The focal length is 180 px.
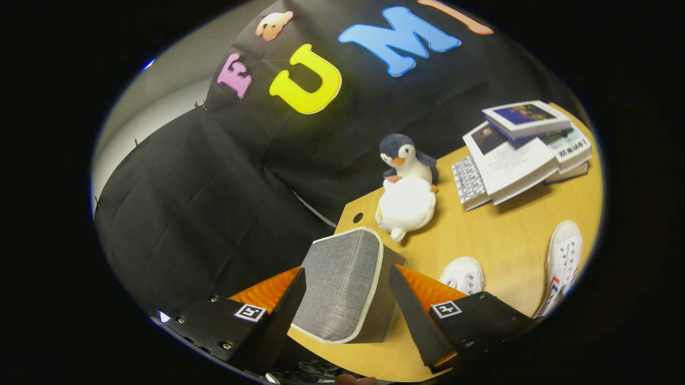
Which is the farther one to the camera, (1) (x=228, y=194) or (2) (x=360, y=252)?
(1) (x=228, y=194)

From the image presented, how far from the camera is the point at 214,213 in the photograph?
0.771 m

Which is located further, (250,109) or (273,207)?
(273,207)

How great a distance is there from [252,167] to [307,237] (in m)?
0.636

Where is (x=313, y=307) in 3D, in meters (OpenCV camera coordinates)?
(-0.062, 0.223, 0.256)

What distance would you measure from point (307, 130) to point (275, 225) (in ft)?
2.121

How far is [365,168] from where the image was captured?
0.786m

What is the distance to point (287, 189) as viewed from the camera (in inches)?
43.75

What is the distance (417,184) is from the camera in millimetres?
419

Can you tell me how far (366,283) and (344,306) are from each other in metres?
0.059

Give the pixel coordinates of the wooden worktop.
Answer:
(498, 240)

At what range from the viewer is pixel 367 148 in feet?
2.282

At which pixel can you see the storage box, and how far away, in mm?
(342, 283), 257 mm

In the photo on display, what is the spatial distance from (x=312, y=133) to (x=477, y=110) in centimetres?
68.1

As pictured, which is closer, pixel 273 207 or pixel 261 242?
pixel 261 242

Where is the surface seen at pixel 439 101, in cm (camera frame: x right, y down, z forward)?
(29.5, -36.7, 42.9)

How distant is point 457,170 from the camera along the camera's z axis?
1.381 ft

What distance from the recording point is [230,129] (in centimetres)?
91.2

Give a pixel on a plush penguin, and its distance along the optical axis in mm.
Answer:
[406,160], 455 mm

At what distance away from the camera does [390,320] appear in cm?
27.8
